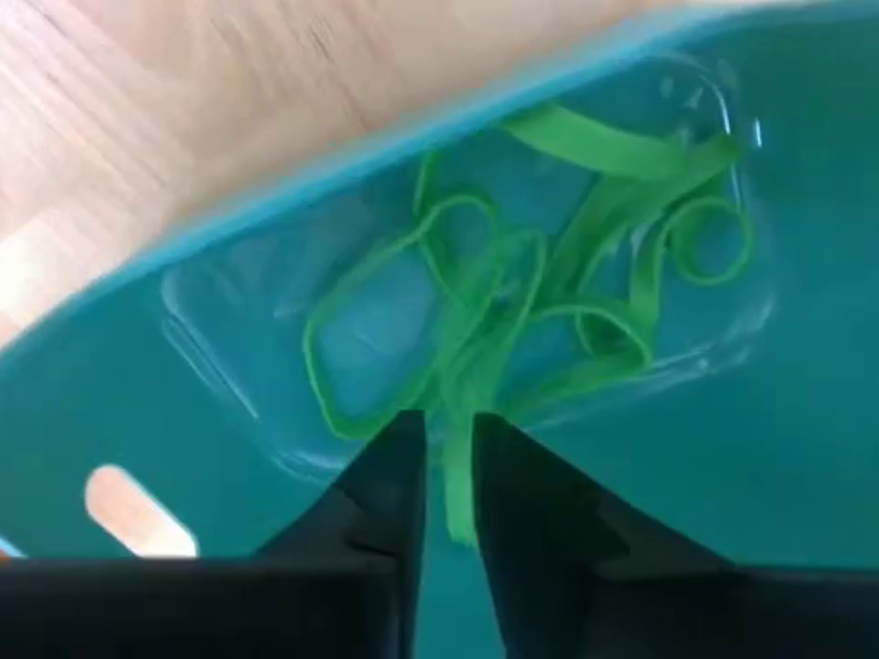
> Which way is the teal basket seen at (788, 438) from the fingertips, left or right, and how far? In cm, please.
7.1 right
> In the gripper's frame of reference, is the teal basket up or down from the jaws' axis, and how much? In cm, please.
0.8 down
> Advance the TCP 3 centimetres along its approach direction: would it remain short of the teal basket?
No.
